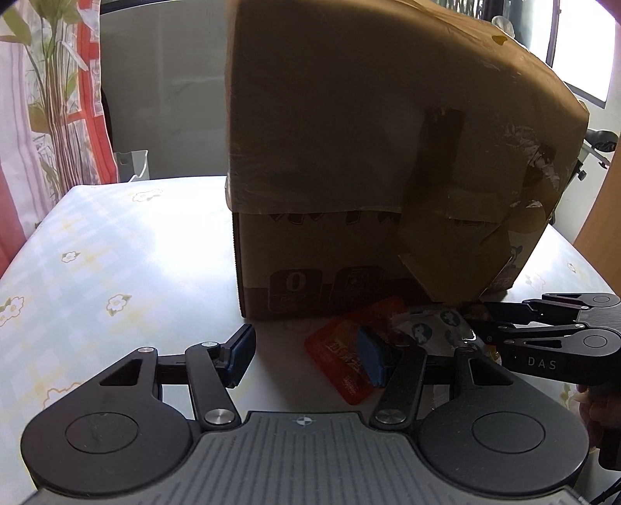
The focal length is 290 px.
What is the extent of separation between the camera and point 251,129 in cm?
12.6

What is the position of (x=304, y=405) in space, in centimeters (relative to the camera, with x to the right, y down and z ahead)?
(-0.1, 9.2, 17.2)

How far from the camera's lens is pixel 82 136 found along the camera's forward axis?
17.09 inches

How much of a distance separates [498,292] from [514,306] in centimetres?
6.9

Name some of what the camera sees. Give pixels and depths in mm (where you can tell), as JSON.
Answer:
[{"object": "tall cardboard box", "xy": [369, 155], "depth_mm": 144}, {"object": "wooden panel", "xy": [605, 194]}, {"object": "pale floral cloth", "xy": [116, 253], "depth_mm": 263}, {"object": "red packet", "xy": [337, 349], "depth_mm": 193}]

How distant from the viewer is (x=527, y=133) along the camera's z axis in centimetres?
14.2

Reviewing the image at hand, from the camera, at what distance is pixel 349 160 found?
0.14 metres

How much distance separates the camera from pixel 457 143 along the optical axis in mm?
144

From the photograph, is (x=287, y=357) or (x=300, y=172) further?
(x=287, y=357)

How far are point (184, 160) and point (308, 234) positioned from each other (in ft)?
4.57

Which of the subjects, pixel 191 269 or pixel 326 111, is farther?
pixel 191 269

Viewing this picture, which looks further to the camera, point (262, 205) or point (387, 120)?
point (262, 205)

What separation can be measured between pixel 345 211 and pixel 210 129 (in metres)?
1.35

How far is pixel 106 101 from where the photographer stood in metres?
0.87

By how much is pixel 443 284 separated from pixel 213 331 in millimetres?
163

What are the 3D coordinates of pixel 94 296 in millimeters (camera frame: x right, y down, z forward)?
(-194, 31, 215)

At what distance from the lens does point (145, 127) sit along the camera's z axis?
1.13 meters

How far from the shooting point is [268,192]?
150mm
